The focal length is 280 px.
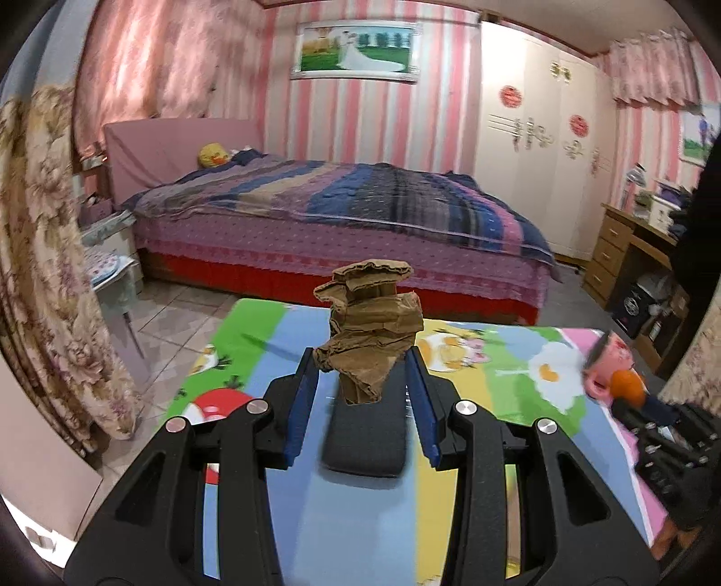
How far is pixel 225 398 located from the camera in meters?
0.264

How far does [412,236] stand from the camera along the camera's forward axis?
991mm

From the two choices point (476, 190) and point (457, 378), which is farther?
point (476, 190)

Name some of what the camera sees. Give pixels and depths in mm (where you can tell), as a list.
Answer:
- cartoon-printed tablecloth [252, 343]: 343 mm
- black phone [364, 432]: 235 mm
- crumpled brown paper wad [370, 329]: 119 mm
- blurred pink mug [605, 361]

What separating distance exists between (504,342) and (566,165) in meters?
2.515

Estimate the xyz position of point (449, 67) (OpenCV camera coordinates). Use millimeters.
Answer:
(907, -2242, 2080)

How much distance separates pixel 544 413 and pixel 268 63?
351.5 cm

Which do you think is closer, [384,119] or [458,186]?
[458,186]

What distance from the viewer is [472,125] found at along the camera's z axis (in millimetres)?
2134

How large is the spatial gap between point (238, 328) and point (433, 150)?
279.4 cm

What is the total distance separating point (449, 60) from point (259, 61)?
2.063 meters

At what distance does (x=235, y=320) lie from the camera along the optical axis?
379 millimetres

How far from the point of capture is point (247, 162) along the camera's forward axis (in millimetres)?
2100

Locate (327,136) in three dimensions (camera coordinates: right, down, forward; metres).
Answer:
(-0.341, -1.585, 2.621)

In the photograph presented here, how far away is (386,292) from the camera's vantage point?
0.122 metres

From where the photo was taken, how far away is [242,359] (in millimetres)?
319

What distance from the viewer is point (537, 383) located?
0.999 ft

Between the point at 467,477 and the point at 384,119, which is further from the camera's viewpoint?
the point at 384,119
